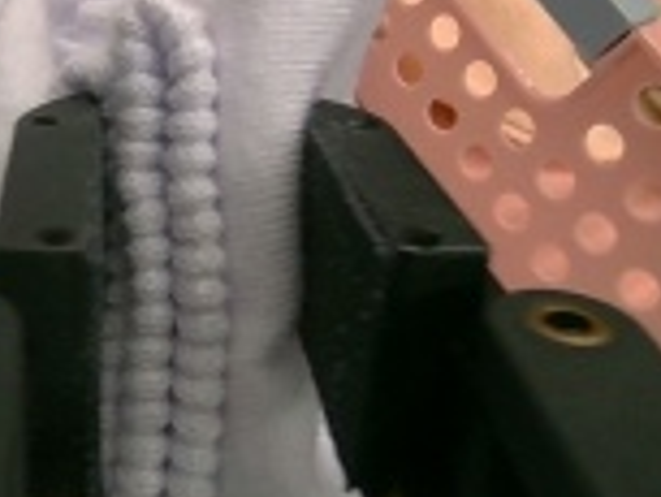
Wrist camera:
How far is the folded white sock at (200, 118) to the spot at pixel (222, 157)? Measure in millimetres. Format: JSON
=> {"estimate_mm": 5}
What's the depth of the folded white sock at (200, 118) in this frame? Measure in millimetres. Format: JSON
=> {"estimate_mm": 99}
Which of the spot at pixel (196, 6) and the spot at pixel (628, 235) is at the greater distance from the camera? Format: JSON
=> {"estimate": "spot at pixel (628, 235)"}
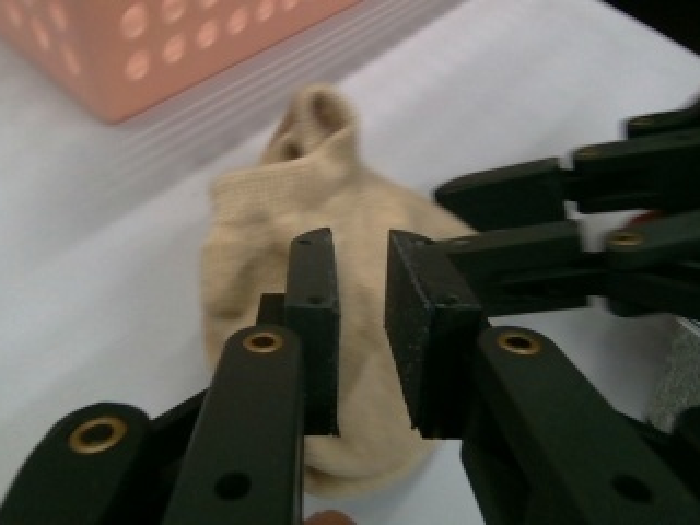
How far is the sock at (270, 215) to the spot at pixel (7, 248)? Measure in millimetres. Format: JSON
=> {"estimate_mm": 86}
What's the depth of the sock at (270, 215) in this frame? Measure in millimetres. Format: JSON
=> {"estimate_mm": 102}
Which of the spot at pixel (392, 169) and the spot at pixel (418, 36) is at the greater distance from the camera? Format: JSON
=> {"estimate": "spot at pixel (418, 36)"}
